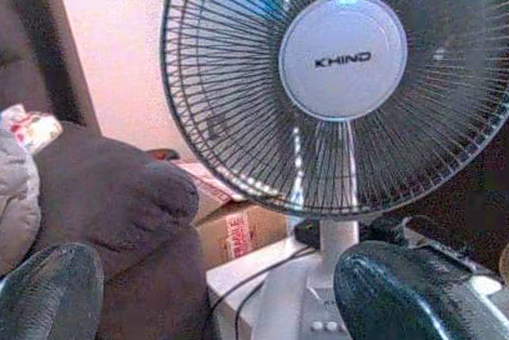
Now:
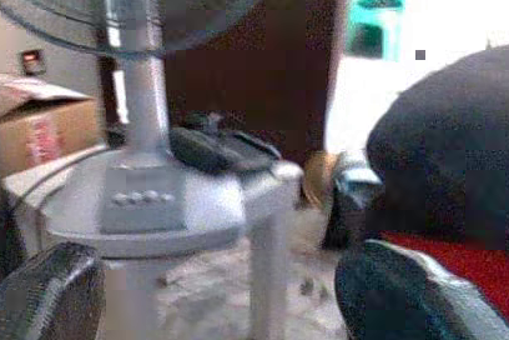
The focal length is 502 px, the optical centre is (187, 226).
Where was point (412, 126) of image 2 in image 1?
out of view
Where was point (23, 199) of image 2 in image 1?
[223, 299]
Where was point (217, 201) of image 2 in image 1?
hidden
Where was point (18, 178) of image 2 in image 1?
[216, 273]
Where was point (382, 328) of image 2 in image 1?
on the gripper
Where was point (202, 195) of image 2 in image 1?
hidden
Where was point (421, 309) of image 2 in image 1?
on the gripper
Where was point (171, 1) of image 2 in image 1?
[378, 179]
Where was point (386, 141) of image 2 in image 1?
out of view
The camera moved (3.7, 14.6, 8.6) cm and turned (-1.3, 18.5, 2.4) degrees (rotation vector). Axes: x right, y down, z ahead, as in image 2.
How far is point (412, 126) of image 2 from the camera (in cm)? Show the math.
Same point in image 1: out of view, so can't triangulate
Depth: about 36.4 cm
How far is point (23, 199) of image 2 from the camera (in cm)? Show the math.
Same point in image 1: (223, 299)
Lens distortion: small
Corrected for the turn = (223, 299) rotated by (1.3, -18.5, -2.4) degrees = (61, 291)
Parallax in y = 291 - 199 = 92 px
Pixels from centre = 291 - 226 = 65 px
Depth = (focal length * move down - pixels from centre * move ahead) / parallax = (502 * 14.6 - 65 * 8.6) / 92 = (7329.2 - 559) / 92 = 6770.2 / 92 = 73.6 cm
